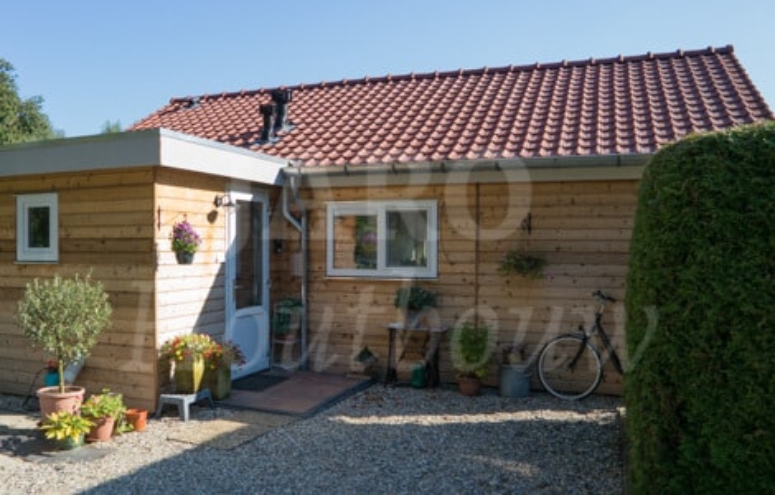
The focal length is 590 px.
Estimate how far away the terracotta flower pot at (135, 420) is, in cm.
570.7
